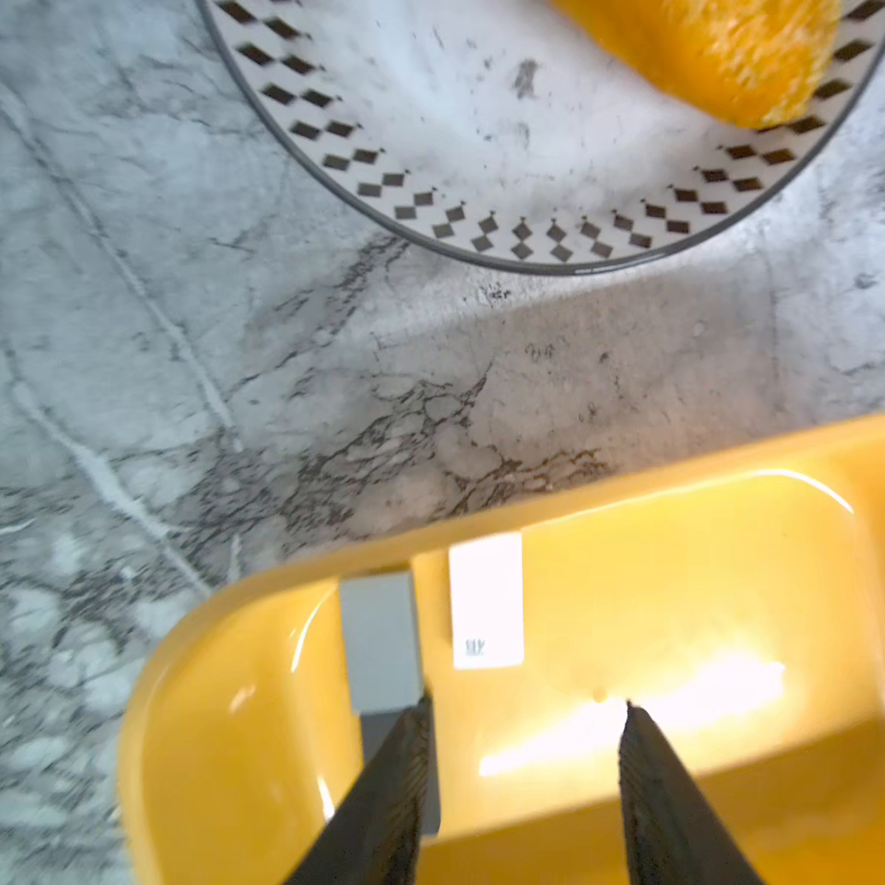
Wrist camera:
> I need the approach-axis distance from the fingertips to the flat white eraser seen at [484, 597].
6.5 centimeters
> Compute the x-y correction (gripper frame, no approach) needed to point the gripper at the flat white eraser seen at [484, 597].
left: 1.0 centimeters, then down: 2.8 centimeters
